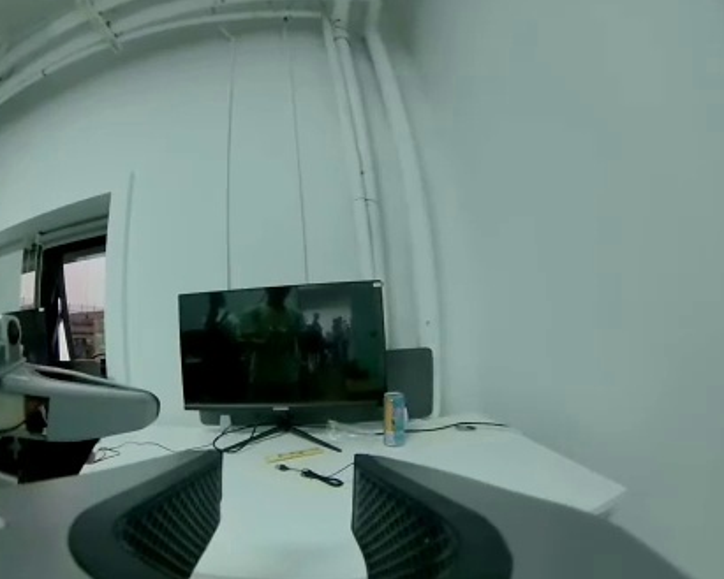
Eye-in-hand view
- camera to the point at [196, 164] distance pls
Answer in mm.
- Roughly 951mm.
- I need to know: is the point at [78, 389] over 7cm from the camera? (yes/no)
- yes
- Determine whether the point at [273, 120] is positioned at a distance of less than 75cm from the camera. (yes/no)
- no
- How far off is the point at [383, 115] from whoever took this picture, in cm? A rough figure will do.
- I'd estimate 114cm.
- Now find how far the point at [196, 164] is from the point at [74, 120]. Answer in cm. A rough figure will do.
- ~101cm
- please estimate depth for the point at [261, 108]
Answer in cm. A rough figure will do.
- 105cm from the camera.
